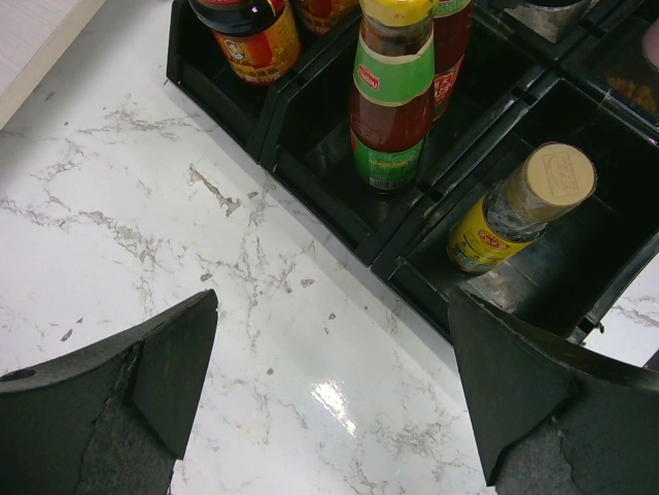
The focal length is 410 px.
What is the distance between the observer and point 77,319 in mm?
338

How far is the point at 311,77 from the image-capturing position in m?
0.275

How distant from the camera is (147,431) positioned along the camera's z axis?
0.095m

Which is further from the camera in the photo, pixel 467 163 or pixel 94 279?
pixel 94 279

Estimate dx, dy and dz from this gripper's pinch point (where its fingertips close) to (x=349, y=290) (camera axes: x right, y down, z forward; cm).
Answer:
(1.3, 1.4, 17.2)

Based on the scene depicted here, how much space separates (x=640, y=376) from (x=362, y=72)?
0.173 meters

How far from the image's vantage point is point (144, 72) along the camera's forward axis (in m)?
0.385

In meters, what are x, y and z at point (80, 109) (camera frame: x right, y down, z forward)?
(-0.244, -0.133, 0.383)

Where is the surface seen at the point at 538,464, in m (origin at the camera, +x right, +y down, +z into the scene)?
(0.043, 0.045, 0.084)

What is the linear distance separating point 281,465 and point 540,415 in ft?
0.861

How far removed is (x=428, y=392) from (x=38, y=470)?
0.272 m

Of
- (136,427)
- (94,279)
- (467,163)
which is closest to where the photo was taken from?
(136,427)

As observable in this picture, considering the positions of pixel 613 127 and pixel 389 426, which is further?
pixel 389 426

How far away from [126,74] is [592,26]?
1.284 ft

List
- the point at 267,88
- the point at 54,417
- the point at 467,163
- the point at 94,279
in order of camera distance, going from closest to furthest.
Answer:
1. the point at 54,417
2. the point at 467,163
3. the point at 267,88
4. the point at 94,279

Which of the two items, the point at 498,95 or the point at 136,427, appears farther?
the point at 498,95

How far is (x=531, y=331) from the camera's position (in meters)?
0.101

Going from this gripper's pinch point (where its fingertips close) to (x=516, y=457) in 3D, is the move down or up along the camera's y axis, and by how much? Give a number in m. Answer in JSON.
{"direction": "down", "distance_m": 0.030}

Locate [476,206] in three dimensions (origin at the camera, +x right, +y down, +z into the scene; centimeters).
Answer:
(8.2, -2.5, 23.5)

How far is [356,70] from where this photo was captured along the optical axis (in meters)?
0.206

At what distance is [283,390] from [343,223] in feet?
0.445

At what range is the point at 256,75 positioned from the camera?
30.7 cm

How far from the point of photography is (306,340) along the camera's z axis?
316 millimetres

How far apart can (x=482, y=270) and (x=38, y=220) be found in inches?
15.12

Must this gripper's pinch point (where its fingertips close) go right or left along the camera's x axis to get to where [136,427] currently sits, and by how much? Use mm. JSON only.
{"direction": "left", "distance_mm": 43}

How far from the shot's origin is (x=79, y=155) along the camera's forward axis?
373 millimetres

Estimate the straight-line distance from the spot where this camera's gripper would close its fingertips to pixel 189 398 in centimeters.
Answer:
5.7
